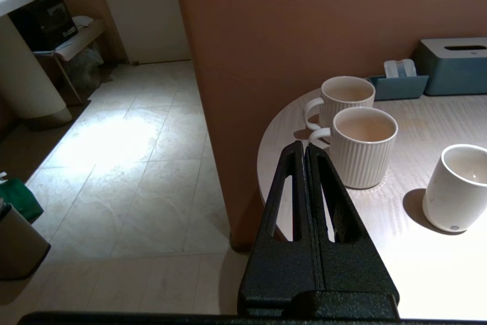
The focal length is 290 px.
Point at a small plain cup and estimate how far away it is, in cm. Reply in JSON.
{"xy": [466, 187], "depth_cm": 33.2}
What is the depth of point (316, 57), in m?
0.696
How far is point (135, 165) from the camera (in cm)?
151.7
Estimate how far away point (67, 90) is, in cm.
188.0
